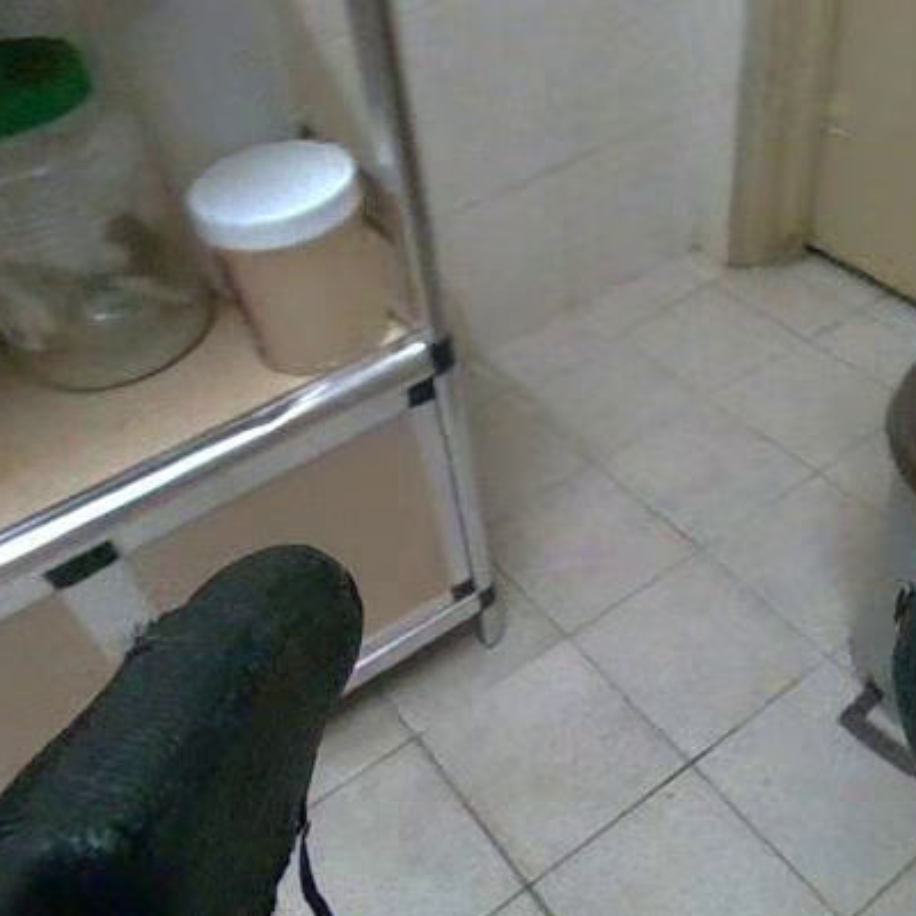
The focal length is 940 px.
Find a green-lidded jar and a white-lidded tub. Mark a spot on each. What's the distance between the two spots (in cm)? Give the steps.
Green-lidded jar: pixel (44, 211), depth ≈ 59.2 cm
White-lidded tub: pixel (287, 259), depth ≈ 60.8 cm
Gap across the image ≈ 15.3 cm
Depth gap = 60.8 - 59.2 = 1.6 cm
Total distance = sqrt(gap across the image^2 + depth gap^2) = sqrt(15.3^2 + 1.6^2) = 15.4 cm
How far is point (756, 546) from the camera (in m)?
1.022
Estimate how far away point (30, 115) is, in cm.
56.5
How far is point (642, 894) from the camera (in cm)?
79.7
